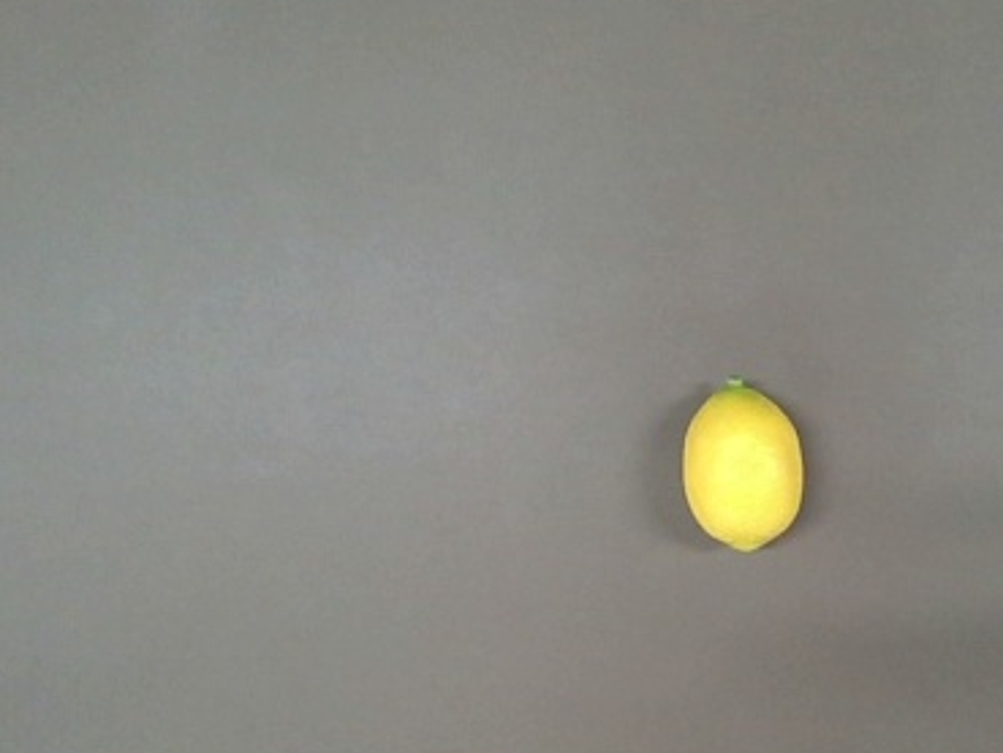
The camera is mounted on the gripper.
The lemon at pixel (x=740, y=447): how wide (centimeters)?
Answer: 6.2 centimeters
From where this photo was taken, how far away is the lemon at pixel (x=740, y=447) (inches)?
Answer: 21.6 inches
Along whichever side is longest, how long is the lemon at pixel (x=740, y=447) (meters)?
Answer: 0.091 meters
